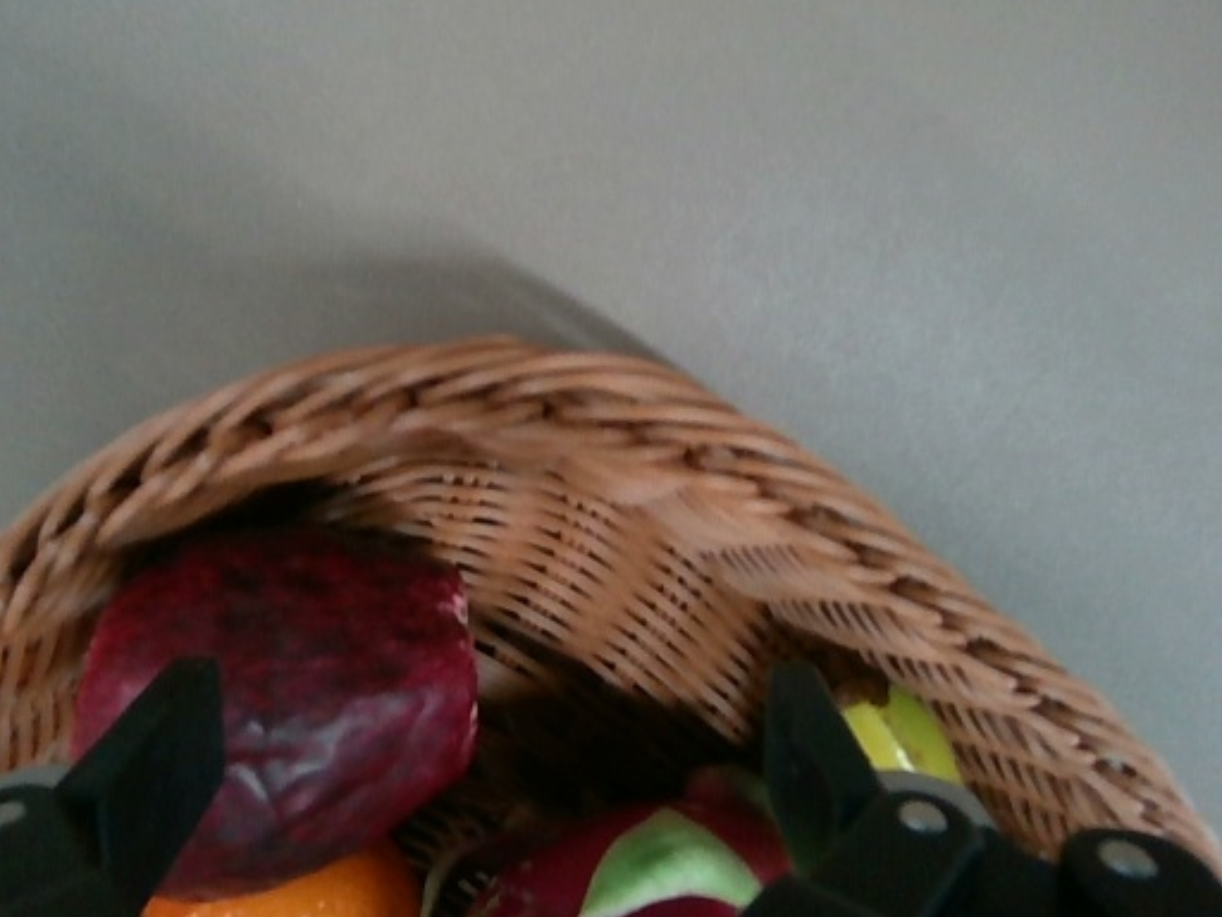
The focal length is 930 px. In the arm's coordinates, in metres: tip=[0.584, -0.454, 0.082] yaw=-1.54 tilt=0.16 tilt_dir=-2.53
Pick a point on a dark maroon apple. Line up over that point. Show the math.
Dark maroon apple: at (335, 634)
Spot straight below the gripper: (486, 558)
Error right in the image ≈ -0.030 m
Error up in the image ≈ 0.009 m (measured in the arm's xy plane; from this camera angle, the point appears below the landing spot)
Image right, in the arm's axes = (cos(yaw), sin(yaw)) = (cos(-1.54), sin(-1.54)) = (0.031, -1.000)
Image up, in the arm's axes = (-sin(yaw), cos(yaw)) = (1.000, 0.031)
Move = error right * image right + error up * image up = -0.030 * (0.031, -1.000) + 0.009 * (1.000, 0.031) = (0.008, 0.030) m
Goal = tip + move = (0.584, -0.454) + (0.008, 0.030) = (0.592, -0.424) m
Length of the move = sqrt(0.008^2 + 0.030^2) = 0.031 m
Already lined up (within 0.02 m)? 0.031 >= 0.02, so no
